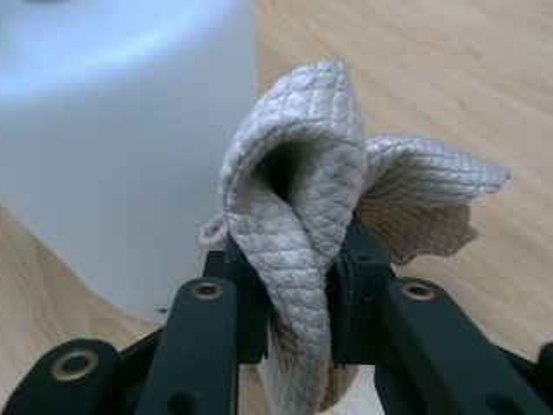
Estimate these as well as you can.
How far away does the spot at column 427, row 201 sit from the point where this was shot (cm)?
Approx. 10.3 centimeters

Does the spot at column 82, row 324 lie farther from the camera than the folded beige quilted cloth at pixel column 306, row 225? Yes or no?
Yes

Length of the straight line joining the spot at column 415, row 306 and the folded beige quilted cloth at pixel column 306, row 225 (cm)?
Approx. 2.6 centimeters

